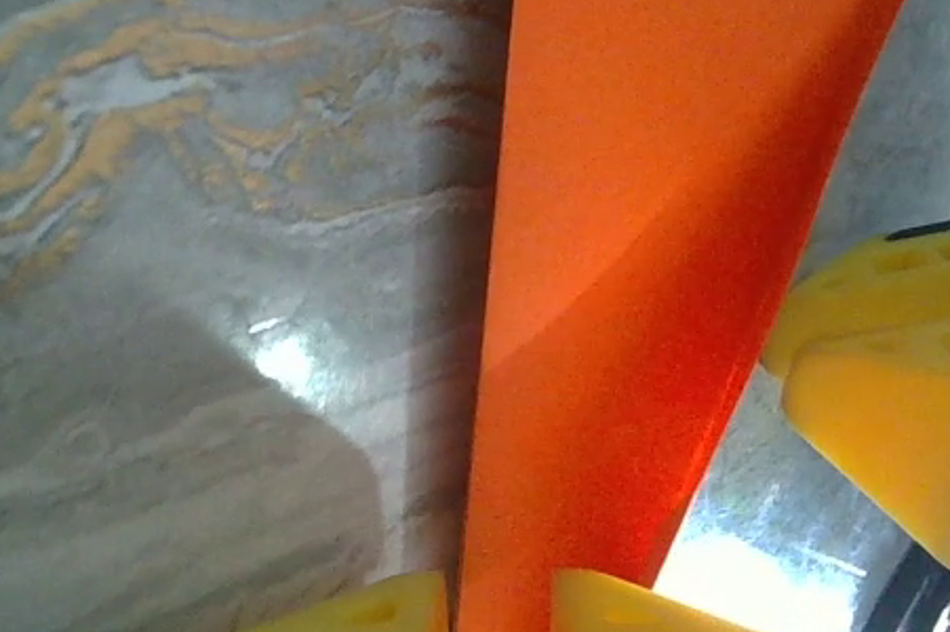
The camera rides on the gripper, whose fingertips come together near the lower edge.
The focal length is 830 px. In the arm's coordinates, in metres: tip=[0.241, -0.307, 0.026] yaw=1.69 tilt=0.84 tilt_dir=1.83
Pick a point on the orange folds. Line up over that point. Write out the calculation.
Orange folds: pixel (664, 222)
Spot straight below the gripper: (420, 571)
Gap right in the picture: about 0.042 m
Gap up in the picture: about 0.036 m
Picture right, in the arm's axes = (cos(yaw), sin(yaw)) = (cos(1.69), sin(1.69)) = (-0.119, 0.993)
Picture up, in the arm's axes = (-sin(yaw), cos(yaw)) = (-0.993, -0.119)
Move = gap right * picture right + gap up * picture up = 0.042 * (-0.119, 0.993) + 0.036 * (-0.993, -0.119) = (-0.041, 0.037) m
New position = tip + move = (0.241, -0.307) + (-0.041, 0.037) = (0.200, -0.270) m
Length of the move = sqrt((-0.041)^2 + 0.037^2) = 0.055 m
Lined up already (within 0.02 m)? 0.055 >= 0.02, so no
